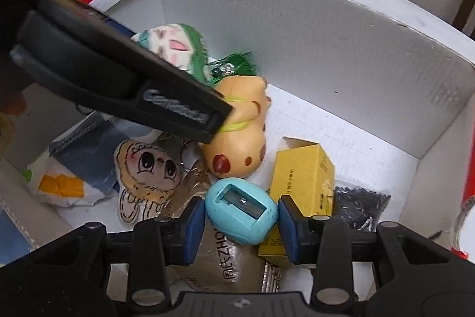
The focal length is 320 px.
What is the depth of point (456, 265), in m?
0.058
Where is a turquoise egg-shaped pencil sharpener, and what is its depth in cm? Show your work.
Location: (242, 215)
Edges: (210, 187), (269, 230)
Size in the image = √((269 − 210)² + (230 − 187)²) = 73 px
True size ≈ 3.3 cm
Distance = focal length × true size / size in the image = 320 × 3.3 / 73 = 14.5 cm
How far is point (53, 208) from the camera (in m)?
0.201
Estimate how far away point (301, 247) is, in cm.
9.4
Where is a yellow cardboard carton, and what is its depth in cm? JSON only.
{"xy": [301, 177], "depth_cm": 17.6}
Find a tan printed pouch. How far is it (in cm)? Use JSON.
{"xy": [232, 265], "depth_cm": 16.4}
